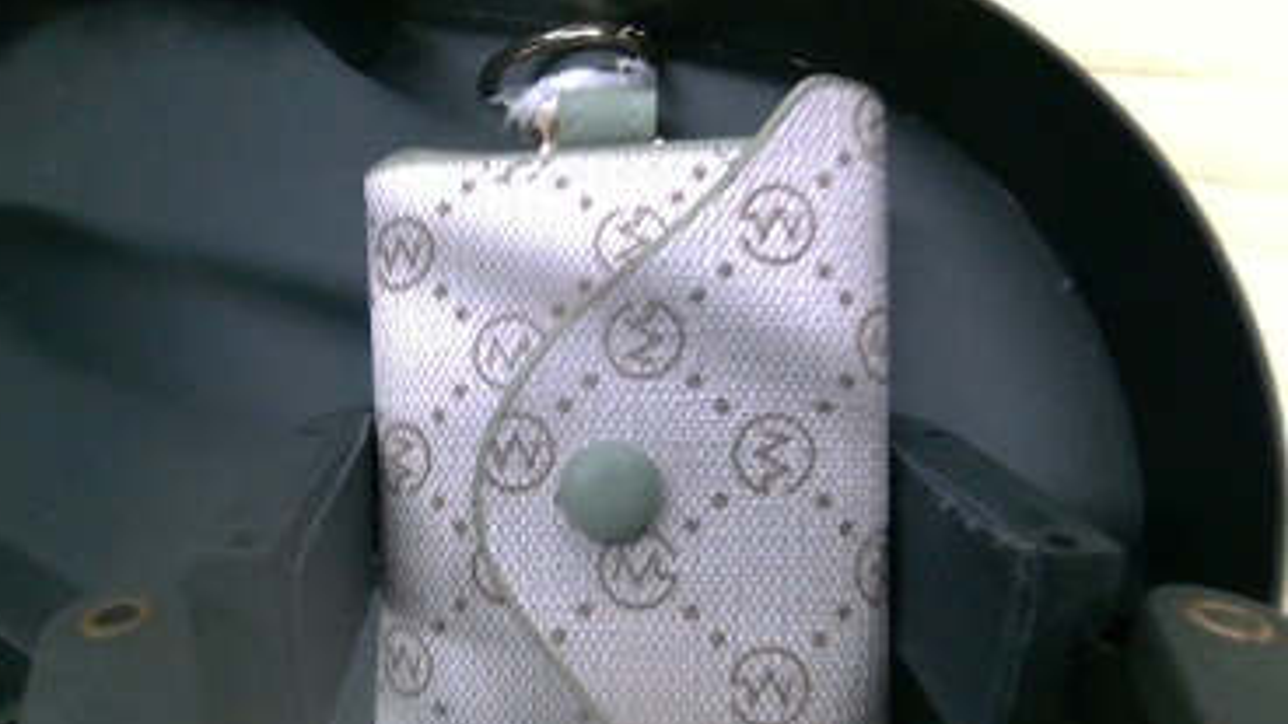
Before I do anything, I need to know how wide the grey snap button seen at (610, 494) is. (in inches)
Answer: 0.4in
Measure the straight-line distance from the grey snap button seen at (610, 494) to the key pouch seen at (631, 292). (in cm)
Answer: 2.1cm
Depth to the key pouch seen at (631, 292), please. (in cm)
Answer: 7.9cm
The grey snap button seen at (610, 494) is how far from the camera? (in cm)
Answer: 7.8cm
